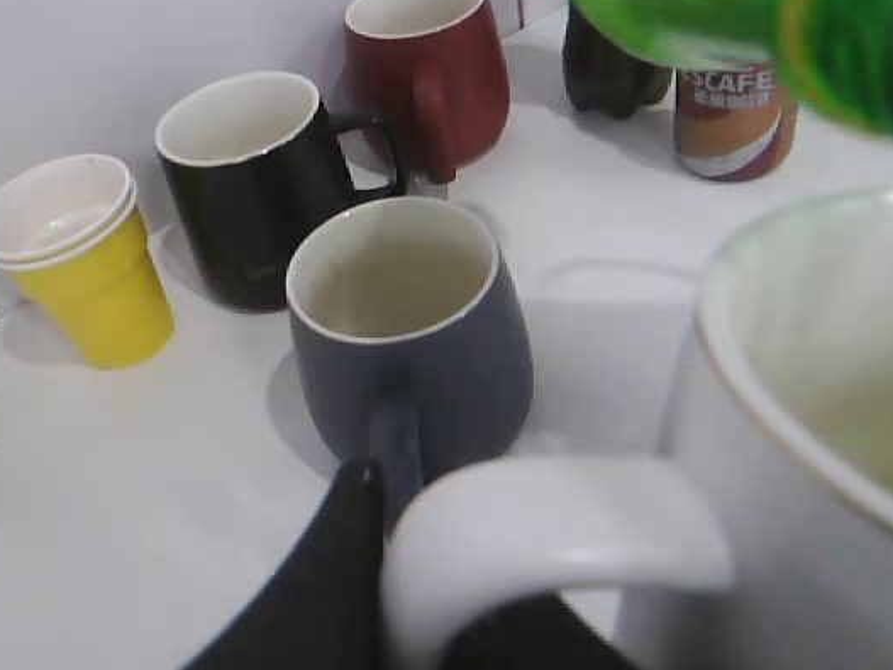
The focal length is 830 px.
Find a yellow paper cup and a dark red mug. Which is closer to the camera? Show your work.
Yellow paper cup: pixel (80, 255), depth: about 35.4 cm
Dark red mug: pixel (426, 67), depth: about 43.0 cm
Comparison: 35.4 < 43.0
Closer to the camera: yellow paper cup
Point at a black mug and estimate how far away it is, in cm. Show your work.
Pixel: (256, 178)
Endpoints: (189, 245), (327, 110)
Apparent size = sqrt((327 - 189)^2 + (245 - 110)^2) = 193 px
Actual size: about 9.5 cm
Depth = focal length * actual size / apparent size = 830 * 9.5 / 193 = 40.9 cm
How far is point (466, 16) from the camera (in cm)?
43.2
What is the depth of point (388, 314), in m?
0.341
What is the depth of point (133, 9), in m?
0.431
